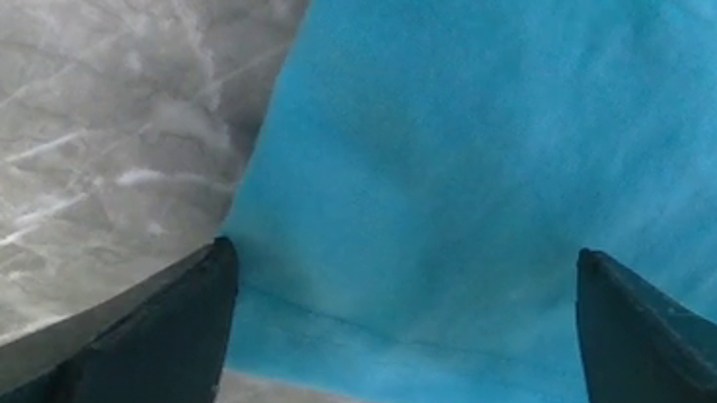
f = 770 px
Input: Measure the sideways offset of the cloth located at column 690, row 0 from the jaws. Roughly is fine. Tell me briefly.
Output: Something like 5 cm to the right.
Input: What's the depth to the cloth? Roughly is fine. Tell me briefly.
Output: I'd say 12 cm.
